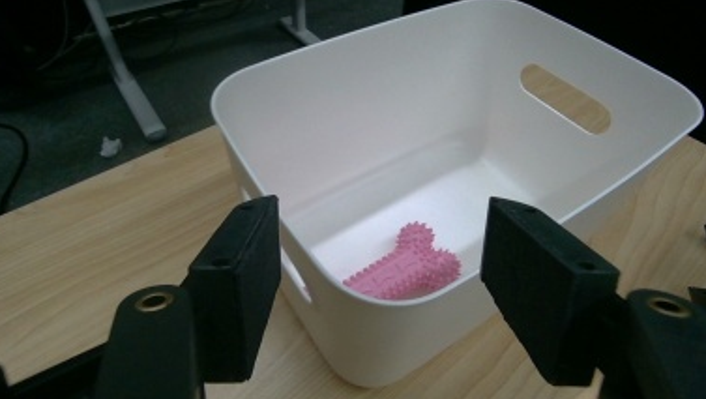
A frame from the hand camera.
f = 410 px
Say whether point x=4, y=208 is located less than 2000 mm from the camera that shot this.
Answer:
Yes
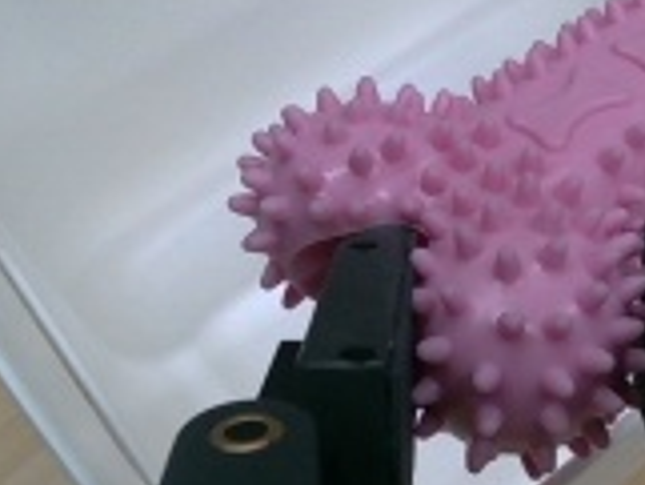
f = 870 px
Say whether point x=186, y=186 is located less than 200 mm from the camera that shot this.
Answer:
No
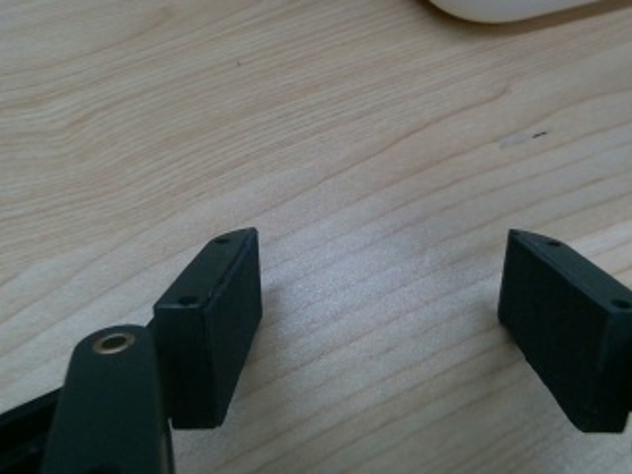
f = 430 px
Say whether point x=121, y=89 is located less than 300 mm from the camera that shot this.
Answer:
Yes
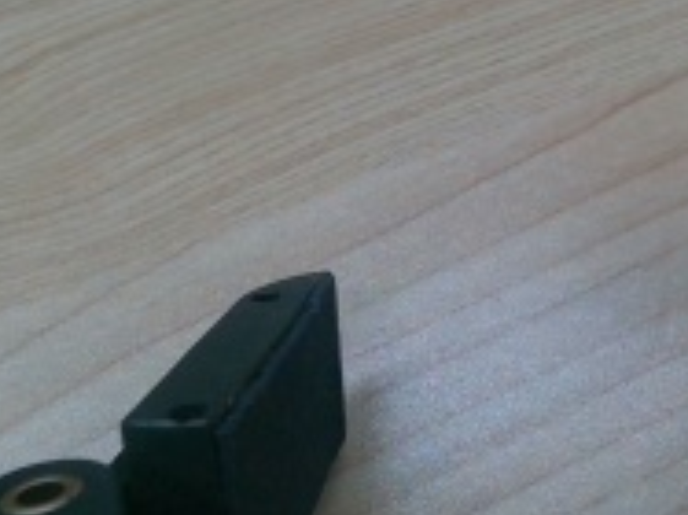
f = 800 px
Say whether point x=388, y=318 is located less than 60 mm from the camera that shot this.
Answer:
No
